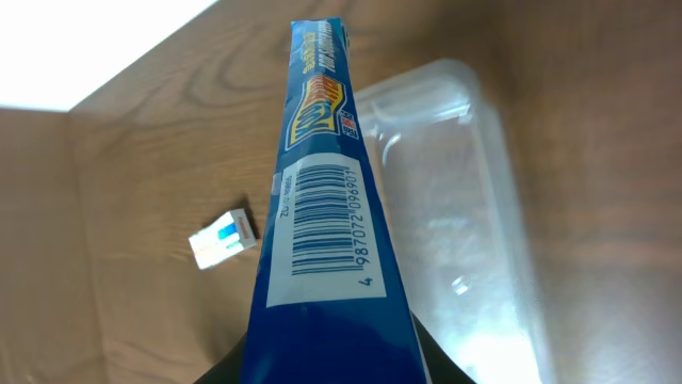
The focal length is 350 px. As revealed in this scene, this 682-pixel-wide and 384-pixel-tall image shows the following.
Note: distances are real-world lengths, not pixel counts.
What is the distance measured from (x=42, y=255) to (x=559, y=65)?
3.282 feet

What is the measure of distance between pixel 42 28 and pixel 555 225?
0.62 meters

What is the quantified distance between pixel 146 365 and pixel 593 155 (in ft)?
2.70

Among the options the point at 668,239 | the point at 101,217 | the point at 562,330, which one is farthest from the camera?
the point at 101,217

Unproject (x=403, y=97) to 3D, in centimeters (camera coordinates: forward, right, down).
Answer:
(31.3, 5.9, -8.4)

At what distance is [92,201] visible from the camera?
0.78 m

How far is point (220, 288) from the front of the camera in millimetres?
514

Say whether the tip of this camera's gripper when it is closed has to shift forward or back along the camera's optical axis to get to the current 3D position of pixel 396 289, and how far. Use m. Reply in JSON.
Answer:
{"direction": "back", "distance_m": 0.035}

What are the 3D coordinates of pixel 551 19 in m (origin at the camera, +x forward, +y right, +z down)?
(0.242, 0.151, -0.121)

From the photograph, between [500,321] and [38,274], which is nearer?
[500,321]

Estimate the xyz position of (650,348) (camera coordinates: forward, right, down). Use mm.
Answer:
(229, 208, 105)

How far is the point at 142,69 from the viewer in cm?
58.3

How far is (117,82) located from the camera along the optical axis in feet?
2.10

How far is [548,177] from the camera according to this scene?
25.3 centimetres

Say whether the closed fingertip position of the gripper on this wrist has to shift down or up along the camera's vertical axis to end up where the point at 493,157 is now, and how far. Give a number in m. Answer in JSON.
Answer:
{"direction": "up", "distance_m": 0.061}

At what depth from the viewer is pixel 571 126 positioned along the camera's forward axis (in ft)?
0.79

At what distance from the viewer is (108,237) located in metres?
0.74

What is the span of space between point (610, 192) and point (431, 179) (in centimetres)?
12.6

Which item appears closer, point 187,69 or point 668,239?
point 668,239

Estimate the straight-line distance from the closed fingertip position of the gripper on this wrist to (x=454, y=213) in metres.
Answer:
0.23

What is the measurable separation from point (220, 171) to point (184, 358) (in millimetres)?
355

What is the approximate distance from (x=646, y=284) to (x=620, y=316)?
28 millimetres

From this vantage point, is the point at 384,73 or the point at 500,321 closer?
the point at 500,321

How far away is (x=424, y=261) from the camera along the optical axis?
317mm

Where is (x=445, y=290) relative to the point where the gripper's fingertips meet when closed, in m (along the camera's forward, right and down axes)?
(0.213, 0.097, 0.054)

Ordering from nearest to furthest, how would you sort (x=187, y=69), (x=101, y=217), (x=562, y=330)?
(x=562, y=330) → (x=187, y=69) → (x=101, y=217)

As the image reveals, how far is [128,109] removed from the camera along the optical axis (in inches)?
24.67
